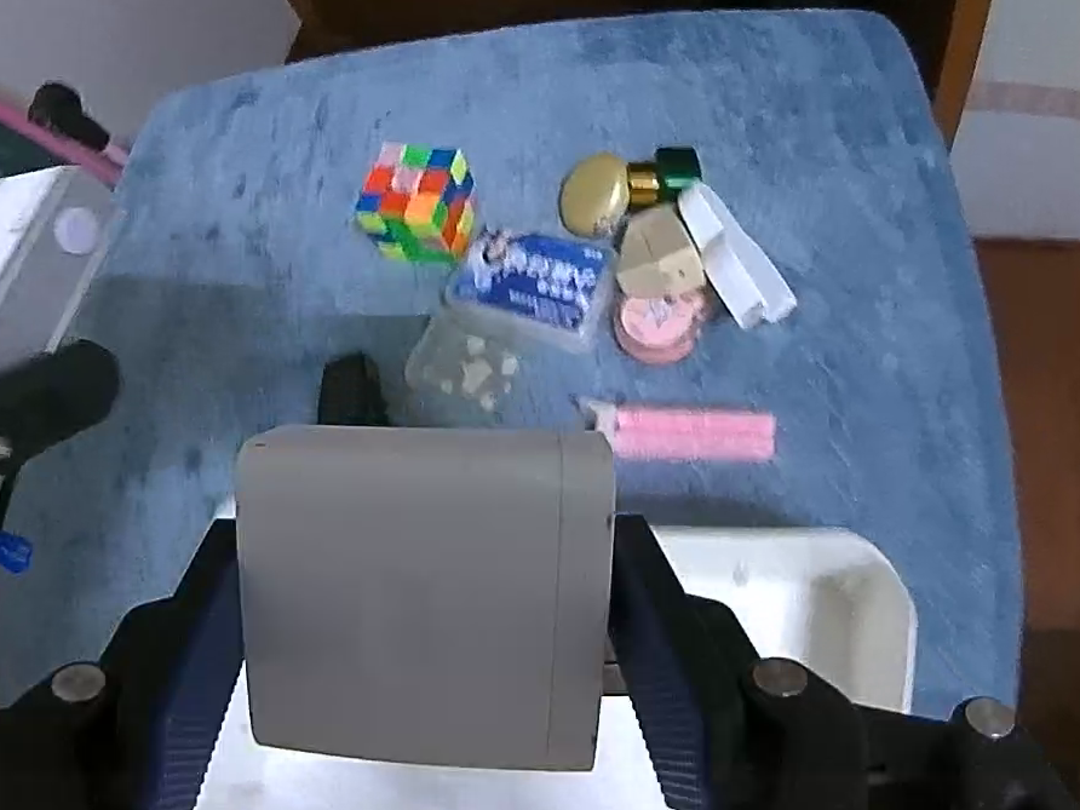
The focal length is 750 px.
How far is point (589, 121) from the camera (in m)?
0.483
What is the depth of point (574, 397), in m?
0.400
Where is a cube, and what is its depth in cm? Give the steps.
Pixel: (417, 197)
Endpoints: (411, 261), (422, 146)
Size in the image = sqrt((422 - 411)**2 + (261 - 146)**2) = 116 px
Physical size ~ 7.1 cm
Distance = focal length * physical size / size in the image = 750 * 7.1 / 116 = 45.9 cm
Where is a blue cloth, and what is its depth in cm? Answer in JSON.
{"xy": [241, 274], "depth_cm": 52.4}
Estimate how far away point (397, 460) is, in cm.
10.3
